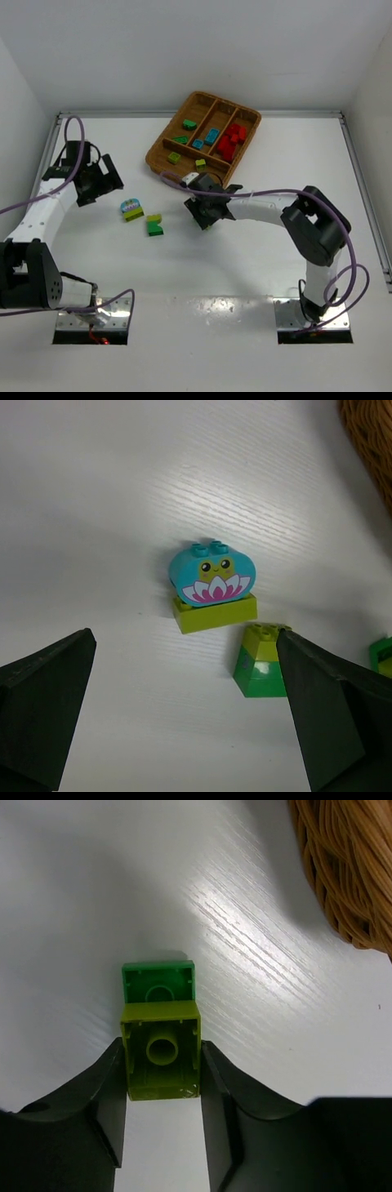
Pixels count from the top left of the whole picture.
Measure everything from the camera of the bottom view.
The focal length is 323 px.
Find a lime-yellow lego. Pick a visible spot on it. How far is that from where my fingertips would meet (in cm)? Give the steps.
Where the fingertips would meet: pixel (163, 1046), depth: about 14.9 cm
Lime-yellow lego: pixel (162, 1074), depth: about 14.4 cm
Forward = object depth - fingertip depth = 14.4 - 14.9 = -0.5 cm
Right of the fingertips: about 0.0 cm
Down from the fingertips: about 1.1 cm
Straight-line distance = sqrt(forward^2 + right^2 + down^2) = sqrt((-0.5)^2 + 0.0^2 + 1.1^2) = 1.2 cm
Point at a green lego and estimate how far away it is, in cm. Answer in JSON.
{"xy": [157, 982], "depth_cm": 14.4}
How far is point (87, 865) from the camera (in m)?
0.14
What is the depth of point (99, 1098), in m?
0.08
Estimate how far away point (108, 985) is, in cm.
15.2
